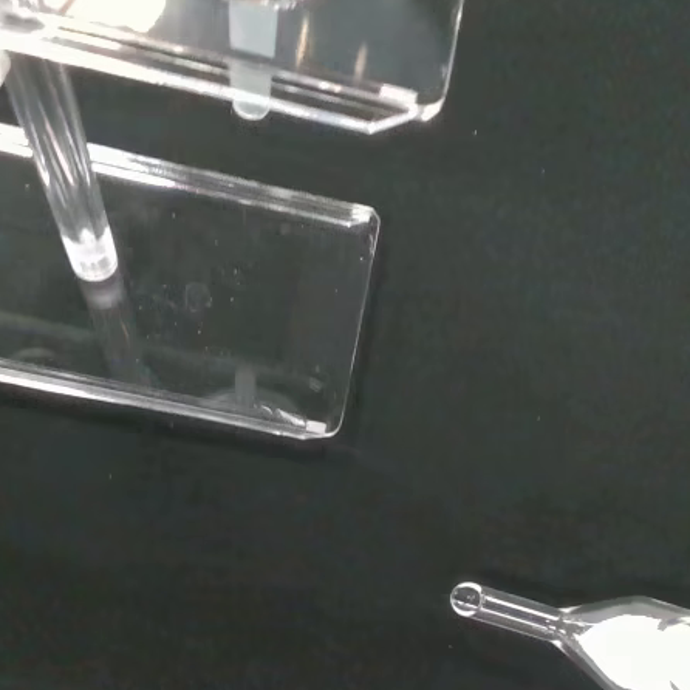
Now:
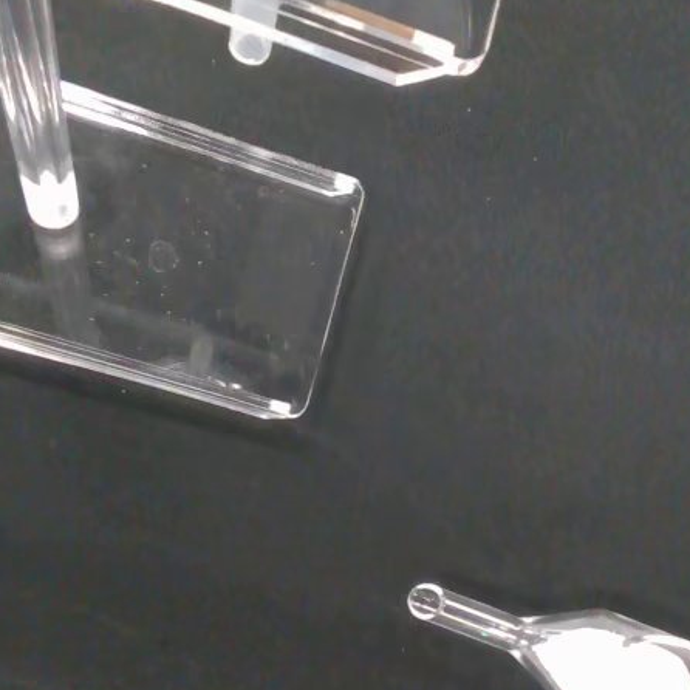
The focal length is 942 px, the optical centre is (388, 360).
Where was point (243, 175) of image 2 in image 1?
[266, 215]
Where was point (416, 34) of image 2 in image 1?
[383, 88]
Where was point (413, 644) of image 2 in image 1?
[459, 639]
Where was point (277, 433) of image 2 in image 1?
[316, 452]
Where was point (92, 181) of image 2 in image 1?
[127, 234]
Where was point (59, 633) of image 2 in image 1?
[129, 651]
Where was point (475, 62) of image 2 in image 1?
[435, 106]
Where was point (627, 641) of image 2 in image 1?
[663, 624]
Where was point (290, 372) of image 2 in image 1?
[323, 393]
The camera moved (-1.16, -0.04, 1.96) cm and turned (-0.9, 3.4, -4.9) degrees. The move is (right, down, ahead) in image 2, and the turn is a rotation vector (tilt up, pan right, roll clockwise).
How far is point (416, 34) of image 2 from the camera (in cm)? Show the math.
Match in image 1: (383, 88)
Lens distortion: small
Without the rotation = (383, 88) rotated by (0.9, -3.4, 4.9) degrees = (351, 70)
Disparity in x = 351 - 416 = -65 px
Pixels from centre = 351 - 388 = -37 px
Depth = (focal length · move right - pixels from centre · move ahead) / disparity = (942 · (-1.16) - (-37) · 1.96) / (-65) = (-1092.72 - (-72.52)) / (-65) = -1020.2 / (-65) = 15.7 cm
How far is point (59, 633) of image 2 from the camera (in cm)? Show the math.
Match in image 1: (129, 651)
Lens distortion: small
Without the rotation = (129, 651) rotated by (0.9, -3.4, 4.9) degrees = (45, 614)
Disparity in y = 614 - 633 = -19 px
Pixels from centre = 614 - 360 = 254 px
Depth = (focal length · move down - pixels from centre · move ahead) / disparity = (942 · (-0.04) - 254 · 1.96) / (-19) = (-37.68 - 497.84) / (-19) = -535.52 / (-19) = 28.2 cm
